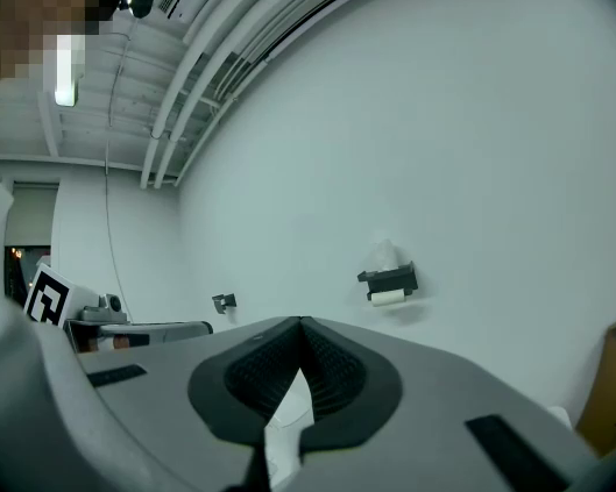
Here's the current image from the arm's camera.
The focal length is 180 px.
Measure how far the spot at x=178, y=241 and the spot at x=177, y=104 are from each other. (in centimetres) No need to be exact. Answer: 167 cm
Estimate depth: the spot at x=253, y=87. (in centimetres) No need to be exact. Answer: 105 cm
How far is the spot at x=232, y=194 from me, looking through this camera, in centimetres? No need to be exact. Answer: 121 cm
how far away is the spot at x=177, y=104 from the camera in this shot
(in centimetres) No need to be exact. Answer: 119 cm
